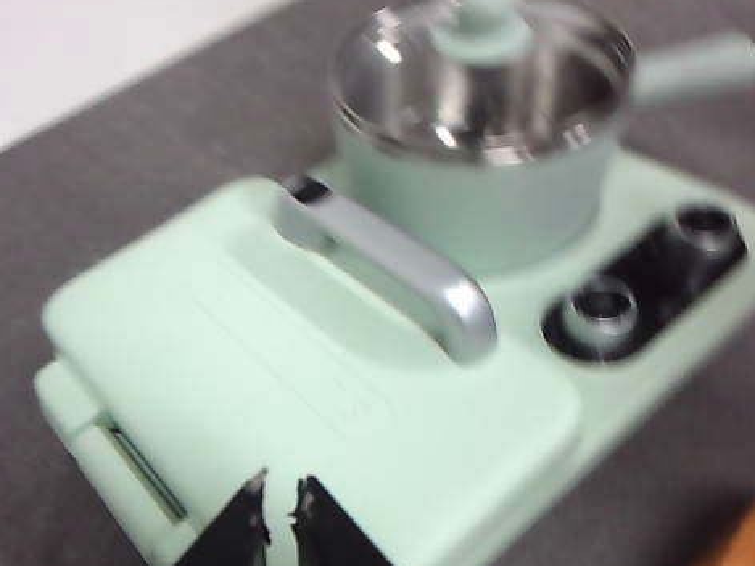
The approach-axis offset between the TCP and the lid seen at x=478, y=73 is 12.0 inches.
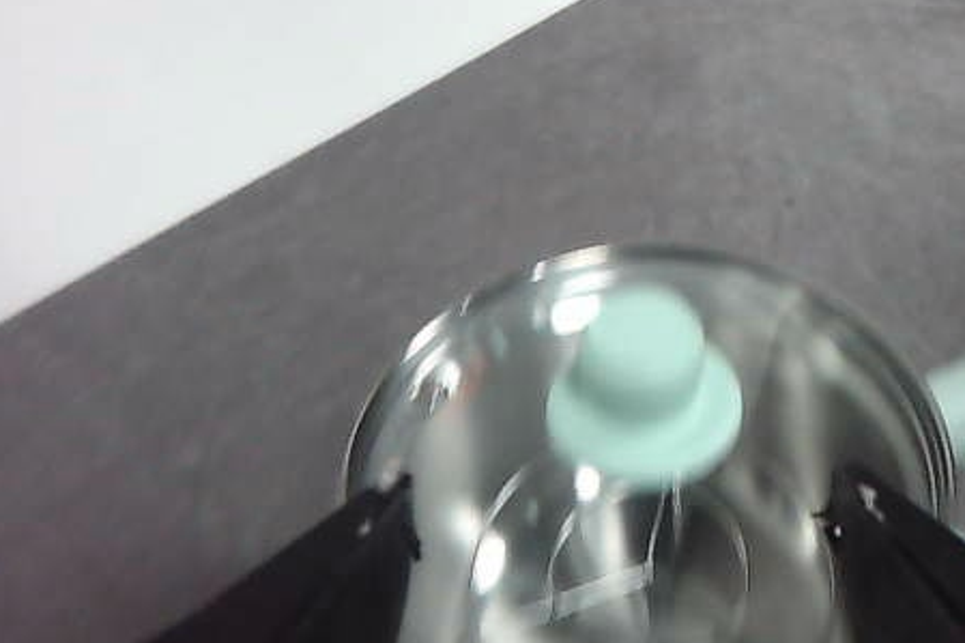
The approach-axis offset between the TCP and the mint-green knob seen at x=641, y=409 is 4.0 inches.
